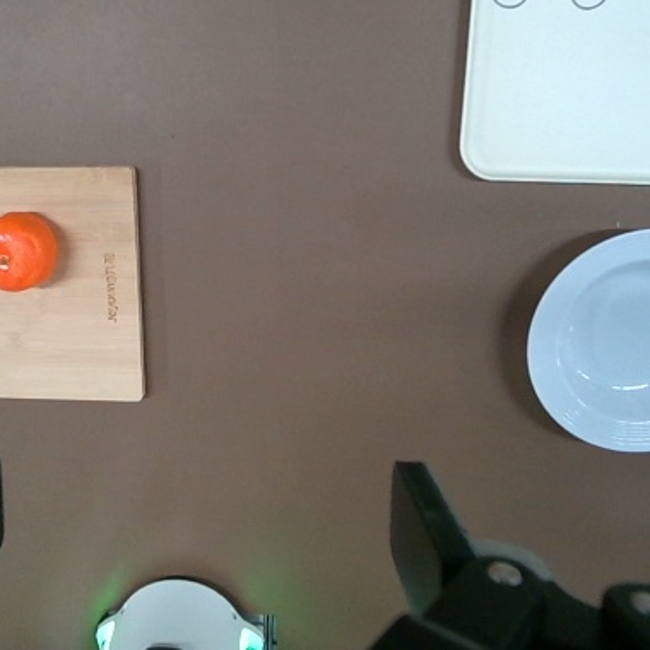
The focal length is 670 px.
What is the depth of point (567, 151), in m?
0.61
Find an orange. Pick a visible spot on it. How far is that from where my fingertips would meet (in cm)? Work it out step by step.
Where the fingertips would meet: pixel (198, 497), depth ≈ 16.4 cm
Orange: pixel (16, 252), depth ≈ 59.6 cm
Forward = object depth - fingertip depth = 59.6 - 16.4 = 43.2 cm
Right of the fingertips ≈ -19.1 cm
Down from the fingertips ≈ -5.7 cm
Total distance = √(forward² + right² + down²) = √(43.2² + (-19.1)² + (-5.7)²) = 47.6 cm
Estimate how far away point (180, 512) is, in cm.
71.6
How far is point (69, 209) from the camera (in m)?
0.64
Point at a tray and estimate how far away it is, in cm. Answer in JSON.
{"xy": [628, 0], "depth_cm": 58.3}
